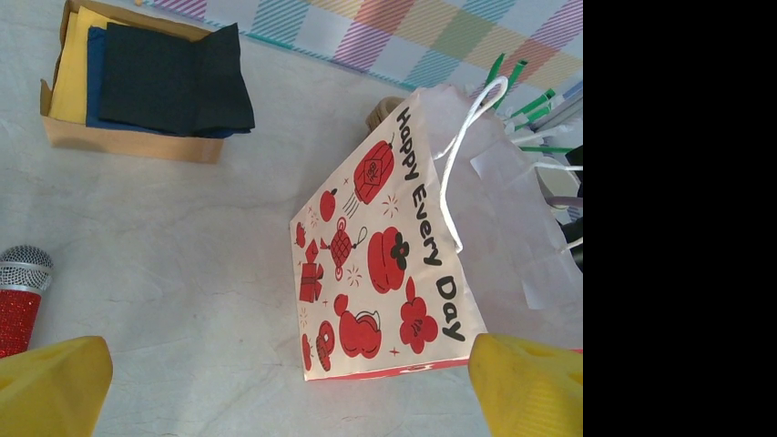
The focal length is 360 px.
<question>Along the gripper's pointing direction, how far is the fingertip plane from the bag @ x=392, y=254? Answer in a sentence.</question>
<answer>It's 183 millimetres.</answer>
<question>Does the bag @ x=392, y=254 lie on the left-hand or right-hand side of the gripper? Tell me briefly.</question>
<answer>Should be right.</answer>
